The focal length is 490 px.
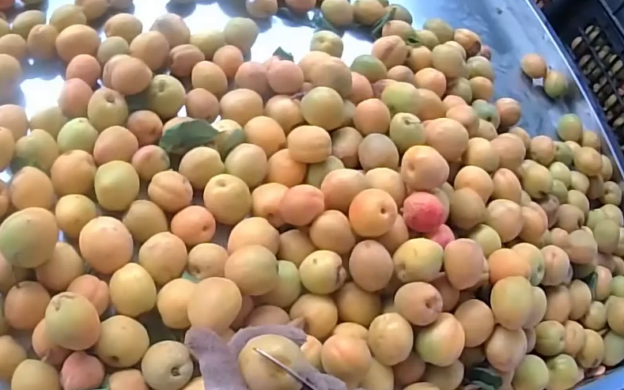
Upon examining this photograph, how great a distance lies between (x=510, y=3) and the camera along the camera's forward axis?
3.028 ft

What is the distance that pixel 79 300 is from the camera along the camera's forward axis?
34.3 centimetres

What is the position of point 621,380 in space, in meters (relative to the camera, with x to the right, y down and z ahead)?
(0.425, 0.225, 0.521)

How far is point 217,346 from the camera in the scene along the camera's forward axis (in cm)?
30.0

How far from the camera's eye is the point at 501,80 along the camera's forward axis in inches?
31.12

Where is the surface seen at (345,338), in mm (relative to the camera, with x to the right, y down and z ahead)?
(30, 120, 397)

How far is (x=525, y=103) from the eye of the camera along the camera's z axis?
0.78 metres

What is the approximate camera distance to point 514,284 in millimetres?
439

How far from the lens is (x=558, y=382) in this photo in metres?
0.49

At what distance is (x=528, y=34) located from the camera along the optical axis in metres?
0.90

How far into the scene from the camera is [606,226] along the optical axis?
608 millimetres
